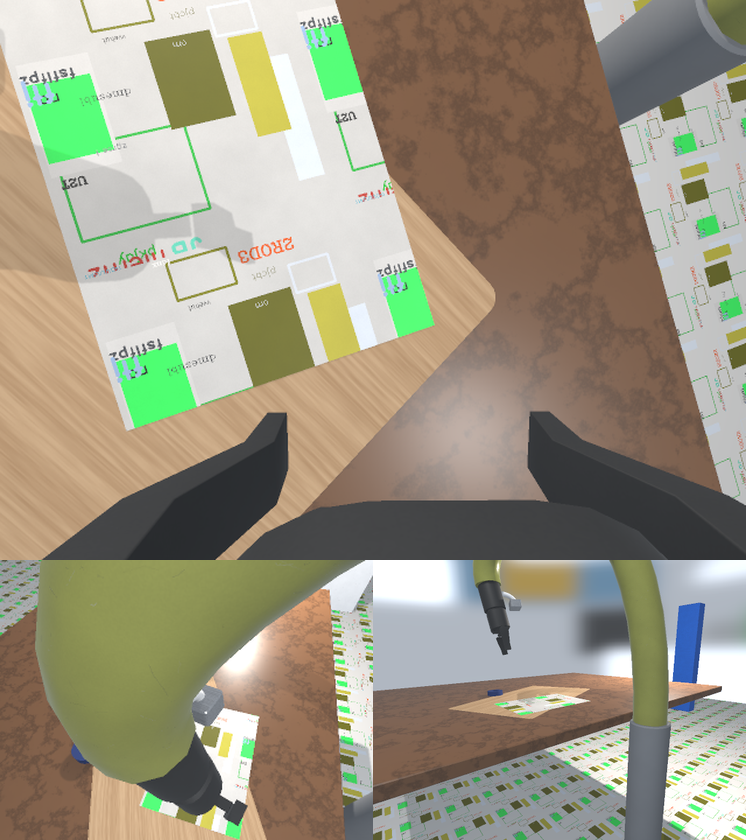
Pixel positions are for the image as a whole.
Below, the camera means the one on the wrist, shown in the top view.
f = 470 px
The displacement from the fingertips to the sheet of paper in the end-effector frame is 114 mm left, 79 mm up and 184 mm forward.
